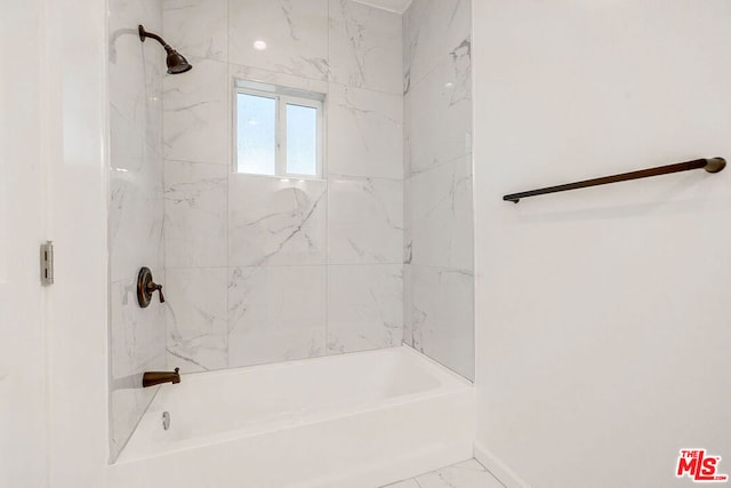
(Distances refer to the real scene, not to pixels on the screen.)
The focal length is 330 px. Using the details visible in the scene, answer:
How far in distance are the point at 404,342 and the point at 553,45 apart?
71.3 inches

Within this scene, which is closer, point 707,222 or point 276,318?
point 707,222

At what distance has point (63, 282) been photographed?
864 millimetres

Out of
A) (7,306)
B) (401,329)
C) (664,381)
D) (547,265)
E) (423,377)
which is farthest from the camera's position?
(401,329)

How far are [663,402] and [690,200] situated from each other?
55 cm

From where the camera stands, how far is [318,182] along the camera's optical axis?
2.02 m

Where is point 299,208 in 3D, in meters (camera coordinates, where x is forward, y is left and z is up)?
(1.98, 0.40, 0.22)

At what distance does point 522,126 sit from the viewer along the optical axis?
4.43ft

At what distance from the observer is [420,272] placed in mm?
2074

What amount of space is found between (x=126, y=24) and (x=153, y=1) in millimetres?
526

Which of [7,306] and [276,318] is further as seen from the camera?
[276,318]

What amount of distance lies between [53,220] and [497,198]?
5.11 feet

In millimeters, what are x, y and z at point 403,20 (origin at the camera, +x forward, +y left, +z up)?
(2236, -263, 1538)

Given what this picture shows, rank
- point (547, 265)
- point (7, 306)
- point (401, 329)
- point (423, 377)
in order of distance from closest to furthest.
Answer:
point (7, 306) < point (547, 265) < point (423, 377) < point (401, 329)

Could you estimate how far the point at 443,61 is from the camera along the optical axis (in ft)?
6.03

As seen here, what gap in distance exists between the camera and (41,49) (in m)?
0.79

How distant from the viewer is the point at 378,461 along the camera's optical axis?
141cm

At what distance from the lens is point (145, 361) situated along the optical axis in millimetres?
1403

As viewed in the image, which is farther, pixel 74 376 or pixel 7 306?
pixel 74 376

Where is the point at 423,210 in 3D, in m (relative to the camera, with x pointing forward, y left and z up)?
(2.04, -0.36, 0.21)

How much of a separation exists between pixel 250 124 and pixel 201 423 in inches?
67.0

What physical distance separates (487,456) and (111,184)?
187cm

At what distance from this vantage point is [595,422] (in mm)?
1066
